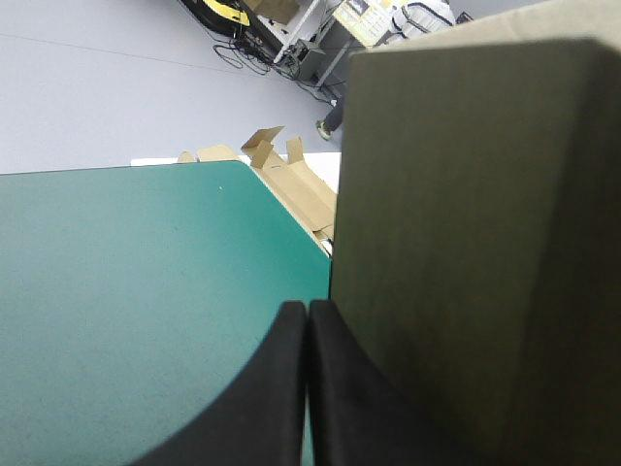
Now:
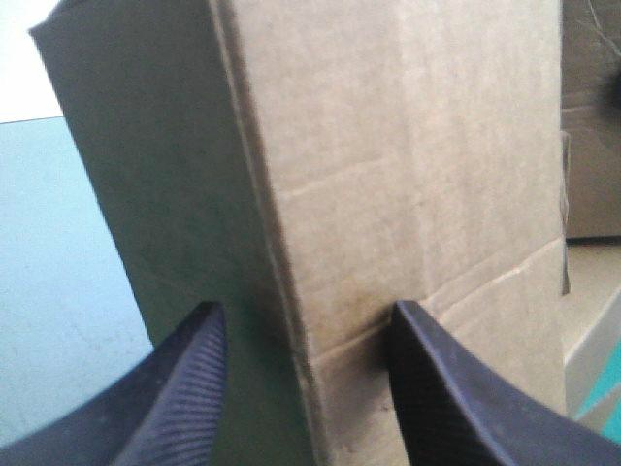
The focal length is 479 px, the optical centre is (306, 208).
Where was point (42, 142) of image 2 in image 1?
out of view
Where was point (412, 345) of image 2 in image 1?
on the gripper
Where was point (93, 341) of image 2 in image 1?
out of view
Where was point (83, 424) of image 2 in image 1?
on the gripper
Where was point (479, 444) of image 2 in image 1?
on the gripper
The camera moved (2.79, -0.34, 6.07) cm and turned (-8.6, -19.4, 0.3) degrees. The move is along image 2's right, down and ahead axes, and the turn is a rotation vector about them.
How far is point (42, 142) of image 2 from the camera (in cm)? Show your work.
In image 1: out of view, so can't triangulate
Estimated depth: about 51.9 cm
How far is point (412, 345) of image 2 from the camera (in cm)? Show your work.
In image 1: it moves with the camera, so can't triangulate
Estimated depth: about 9.7 cm
